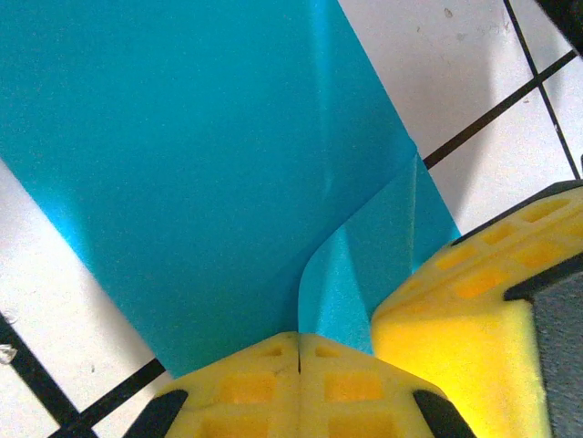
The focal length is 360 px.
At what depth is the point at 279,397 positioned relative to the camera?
63mm

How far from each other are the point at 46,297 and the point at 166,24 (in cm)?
6.8

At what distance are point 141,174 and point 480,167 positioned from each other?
117 mm

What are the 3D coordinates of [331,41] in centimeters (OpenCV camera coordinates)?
(1.2, -5.4, 10.8)

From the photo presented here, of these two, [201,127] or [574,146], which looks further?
[574,146]

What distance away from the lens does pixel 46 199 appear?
0.074 m

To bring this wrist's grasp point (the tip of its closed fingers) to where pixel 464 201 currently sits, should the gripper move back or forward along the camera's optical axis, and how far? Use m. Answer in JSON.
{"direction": "forward", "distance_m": 0.034}

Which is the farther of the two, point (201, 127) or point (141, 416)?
point (201, 127)

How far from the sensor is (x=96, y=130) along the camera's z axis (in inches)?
3.09

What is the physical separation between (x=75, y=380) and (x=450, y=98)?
0.140 metres

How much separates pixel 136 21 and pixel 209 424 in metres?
0.087

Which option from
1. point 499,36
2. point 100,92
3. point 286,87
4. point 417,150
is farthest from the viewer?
point 499,36

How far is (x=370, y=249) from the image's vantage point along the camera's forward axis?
0.343ft

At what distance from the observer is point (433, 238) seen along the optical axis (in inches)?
4.70

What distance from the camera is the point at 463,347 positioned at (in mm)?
70

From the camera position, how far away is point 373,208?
0.109 m

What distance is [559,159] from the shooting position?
157 mm

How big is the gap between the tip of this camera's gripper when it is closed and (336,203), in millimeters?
42

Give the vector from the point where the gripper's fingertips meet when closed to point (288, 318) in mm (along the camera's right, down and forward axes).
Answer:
(-2, -8, 2)

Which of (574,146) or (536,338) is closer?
(536,338)

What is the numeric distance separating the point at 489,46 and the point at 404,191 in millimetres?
78

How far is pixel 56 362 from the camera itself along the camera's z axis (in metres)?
0.073

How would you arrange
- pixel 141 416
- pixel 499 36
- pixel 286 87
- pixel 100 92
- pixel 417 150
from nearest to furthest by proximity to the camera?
1. pixel 141 416
2. pixel 100 92
3. pixel 286 87
4. pixel 417 150
5. pixel 499 36

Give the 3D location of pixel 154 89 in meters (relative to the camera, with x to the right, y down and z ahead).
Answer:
(-0.032, -0.031, 0.085)

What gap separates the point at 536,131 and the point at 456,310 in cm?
11.9

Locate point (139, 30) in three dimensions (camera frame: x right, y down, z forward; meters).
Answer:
(-0.035, -0.045, 0.084)

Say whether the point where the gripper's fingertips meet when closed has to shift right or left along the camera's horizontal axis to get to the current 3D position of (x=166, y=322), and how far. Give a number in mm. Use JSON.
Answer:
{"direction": "left", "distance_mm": 30}
